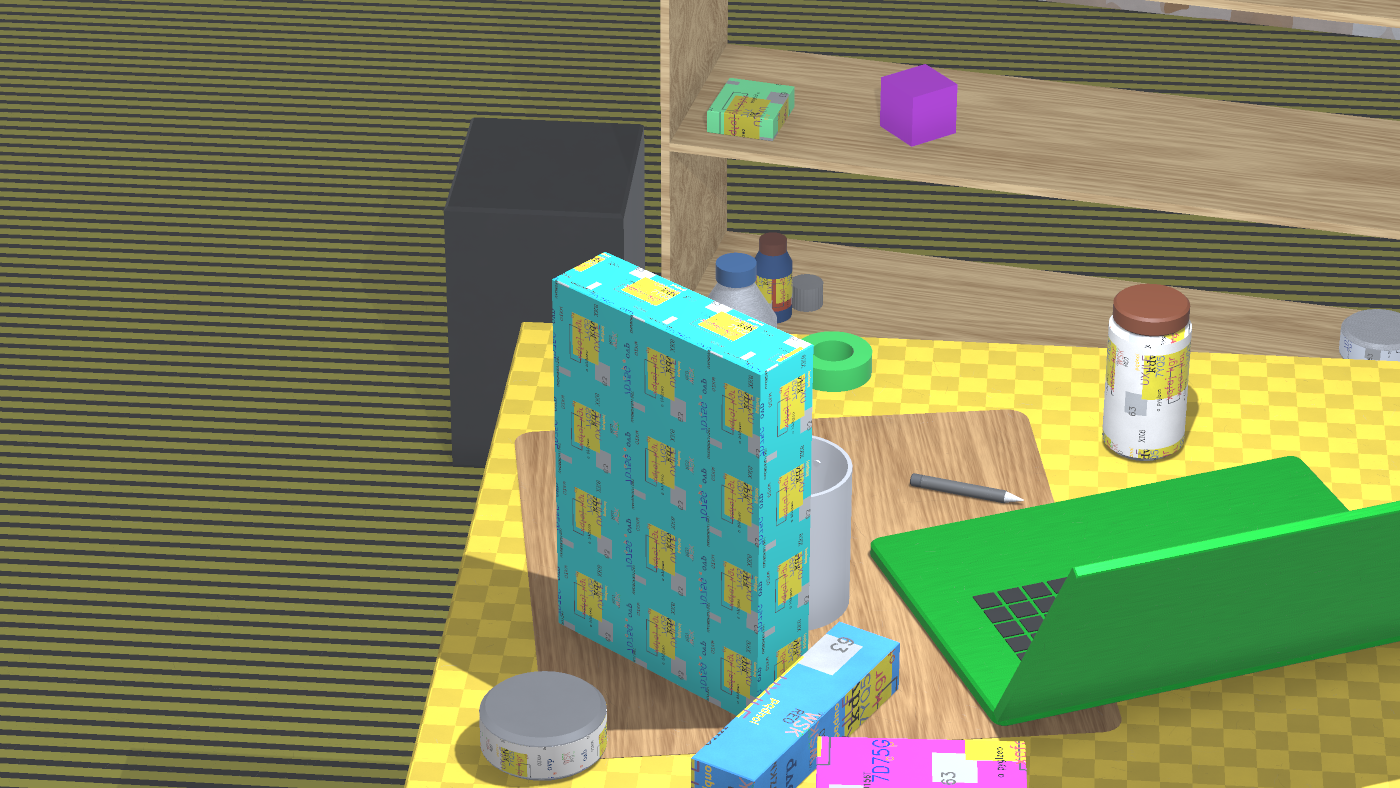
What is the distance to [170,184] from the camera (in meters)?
5.299

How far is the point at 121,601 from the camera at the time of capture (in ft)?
14.670

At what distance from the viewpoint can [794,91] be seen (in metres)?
4.463

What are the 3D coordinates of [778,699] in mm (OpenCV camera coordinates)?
(52, 203, 2757)

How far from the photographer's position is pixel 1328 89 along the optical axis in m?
5.536

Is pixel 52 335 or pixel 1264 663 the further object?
pixel 52 335

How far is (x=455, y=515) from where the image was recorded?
462.1 centimetres

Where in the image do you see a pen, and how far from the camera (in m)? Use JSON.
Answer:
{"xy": [962, 488], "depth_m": 3.044}

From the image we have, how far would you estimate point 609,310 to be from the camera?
107.67 inches

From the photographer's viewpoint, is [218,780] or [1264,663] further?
[218,780]

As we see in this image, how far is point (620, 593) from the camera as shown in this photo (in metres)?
2.843

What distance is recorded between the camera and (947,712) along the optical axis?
2.812 meters

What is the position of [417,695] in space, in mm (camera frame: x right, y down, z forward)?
(-295, 315, 4320)

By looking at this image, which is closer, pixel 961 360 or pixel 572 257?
pixel 961 360

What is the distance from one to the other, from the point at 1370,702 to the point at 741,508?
0.463 meters

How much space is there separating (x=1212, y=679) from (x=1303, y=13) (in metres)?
1.405

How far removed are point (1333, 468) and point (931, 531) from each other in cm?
32.3

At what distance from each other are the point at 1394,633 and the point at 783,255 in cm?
167.5
